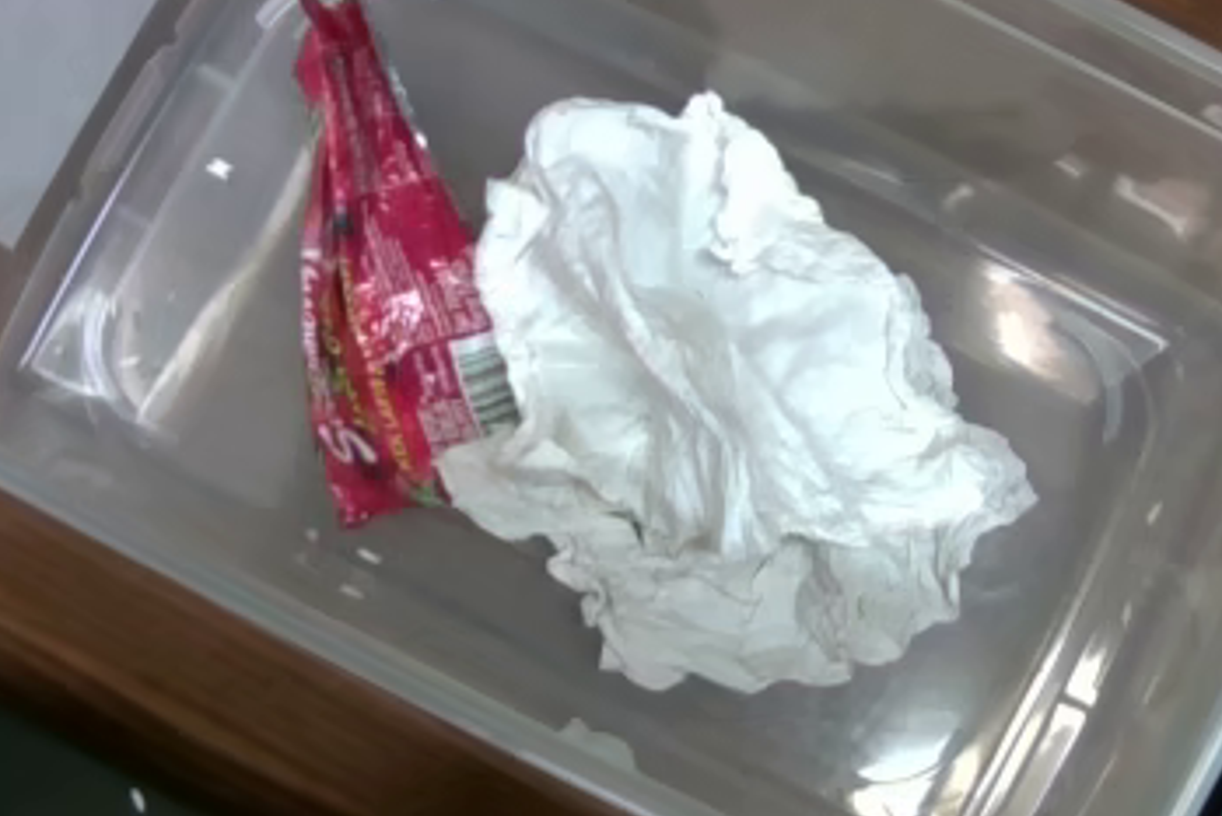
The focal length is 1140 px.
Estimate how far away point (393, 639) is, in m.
0.32
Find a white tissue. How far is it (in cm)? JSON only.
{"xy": [758, 485], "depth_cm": 28.8}
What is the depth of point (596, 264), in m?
0.30
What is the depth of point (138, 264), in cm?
32.3
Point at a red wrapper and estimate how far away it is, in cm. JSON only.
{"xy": [400, 351], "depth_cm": 29.7}
